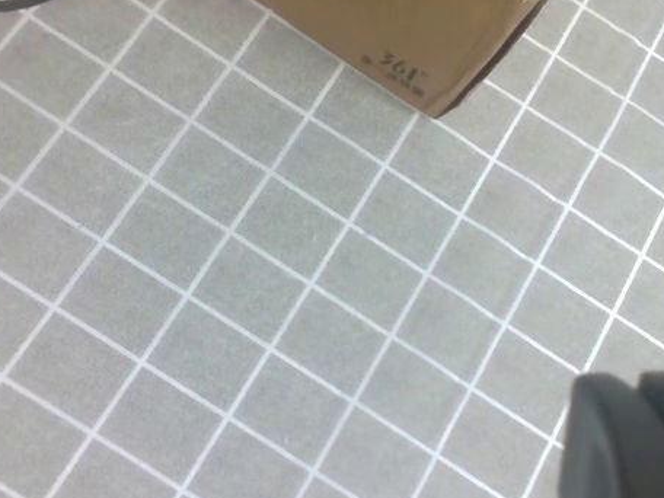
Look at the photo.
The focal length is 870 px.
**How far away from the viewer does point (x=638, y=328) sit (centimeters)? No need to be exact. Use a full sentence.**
The range from the camera to point (x=638, y=328) is 48 cm.

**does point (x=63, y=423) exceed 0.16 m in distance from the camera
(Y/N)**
Y

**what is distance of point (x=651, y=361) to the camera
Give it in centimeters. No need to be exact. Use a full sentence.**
Point (x=651, y=361) sits 47 cm from the camera.

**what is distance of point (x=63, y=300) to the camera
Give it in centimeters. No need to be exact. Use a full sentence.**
From the viewpoint of this photo, point (x=63, y=300) is 41 cm away.

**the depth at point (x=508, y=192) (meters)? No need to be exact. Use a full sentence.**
In camera coordinates, point (x=508, y=192) has a depth of 0.48 m.

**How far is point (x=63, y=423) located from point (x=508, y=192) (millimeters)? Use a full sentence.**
The segment joining point (x=63, y=423) and point (x=508, y=192) has a length of 258 mm.

